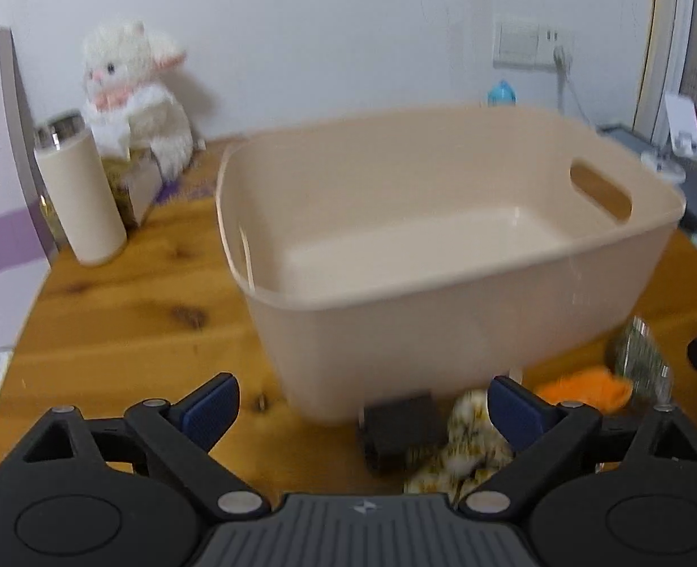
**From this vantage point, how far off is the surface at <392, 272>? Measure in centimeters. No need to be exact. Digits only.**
35

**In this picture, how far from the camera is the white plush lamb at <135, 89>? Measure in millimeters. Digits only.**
447

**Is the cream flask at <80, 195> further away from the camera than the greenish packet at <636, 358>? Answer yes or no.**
yes

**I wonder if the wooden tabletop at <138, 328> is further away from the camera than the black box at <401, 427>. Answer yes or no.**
yes

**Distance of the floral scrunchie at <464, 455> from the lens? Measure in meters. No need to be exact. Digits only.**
0.20

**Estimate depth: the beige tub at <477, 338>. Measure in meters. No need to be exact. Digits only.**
0.21

